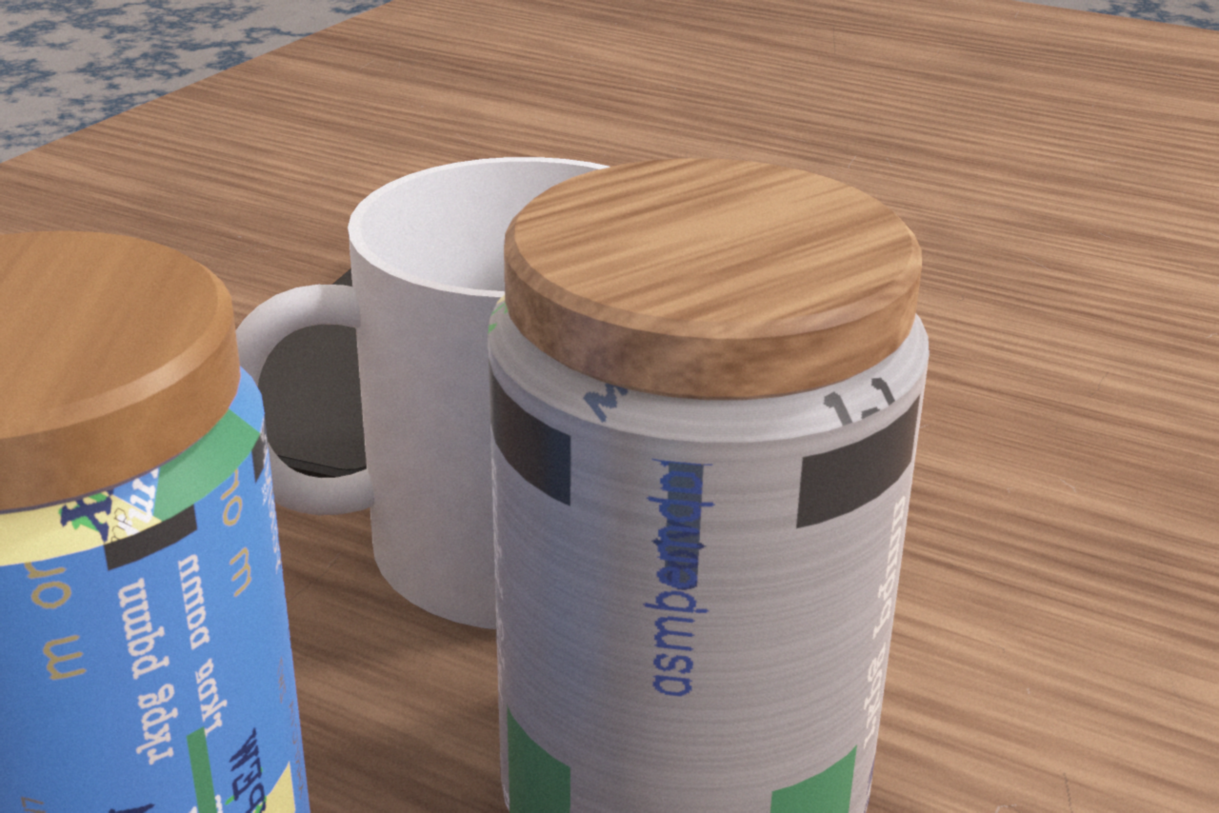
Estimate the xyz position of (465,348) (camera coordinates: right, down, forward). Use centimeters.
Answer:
(-3.4, -1.4, 36.5)

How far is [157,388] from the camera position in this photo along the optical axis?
214 mm

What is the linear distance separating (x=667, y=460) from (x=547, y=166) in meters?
0.183

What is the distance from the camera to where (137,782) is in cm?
23.5

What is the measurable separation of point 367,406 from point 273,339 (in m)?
0.031

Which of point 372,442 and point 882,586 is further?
point 372,442

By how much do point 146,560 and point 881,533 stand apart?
135 mm

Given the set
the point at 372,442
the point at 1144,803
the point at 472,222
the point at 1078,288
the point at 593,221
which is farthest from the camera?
the point at 1078,288

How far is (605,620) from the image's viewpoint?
0.938 feet

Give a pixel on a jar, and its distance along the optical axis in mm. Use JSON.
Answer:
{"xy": [700, 487], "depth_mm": 266}

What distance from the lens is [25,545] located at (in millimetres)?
211

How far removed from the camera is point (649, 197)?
0.985 ft

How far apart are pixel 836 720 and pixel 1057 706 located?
0.336ft

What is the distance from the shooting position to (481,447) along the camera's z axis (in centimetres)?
37.8

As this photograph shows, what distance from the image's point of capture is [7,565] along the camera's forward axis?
20.9cm

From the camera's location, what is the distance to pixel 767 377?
25.9 cm

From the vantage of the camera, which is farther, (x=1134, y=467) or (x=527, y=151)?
(x=527, y=151)

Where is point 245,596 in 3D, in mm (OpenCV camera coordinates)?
(-56, 29, 240)
